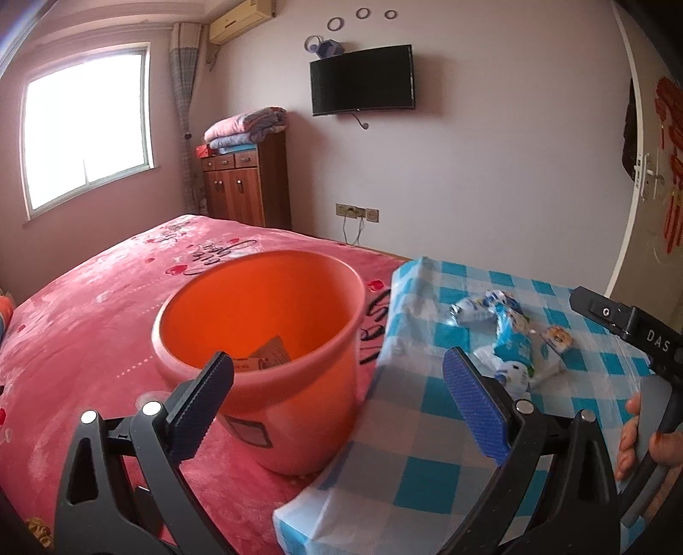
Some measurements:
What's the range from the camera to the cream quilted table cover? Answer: I don't see a cream quilted table cover.
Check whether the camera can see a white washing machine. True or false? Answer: False.
Estimate the distance from the camera to the wooden cabinet. Answer: The camera is 1.90 metres from the wooden cabinet.
Check whether the camera can see an orange bucket. True or false? Answer: True.
